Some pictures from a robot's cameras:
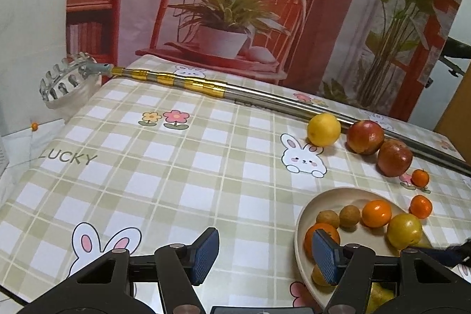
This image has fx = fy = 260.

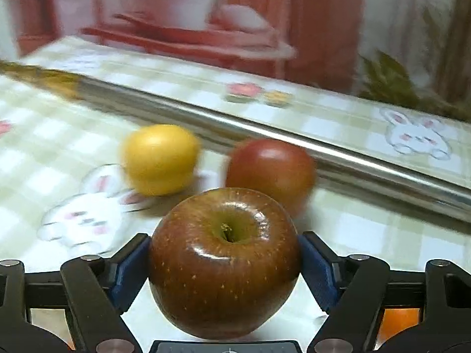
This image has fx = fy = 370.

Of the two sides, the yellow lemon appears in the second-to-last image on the right.
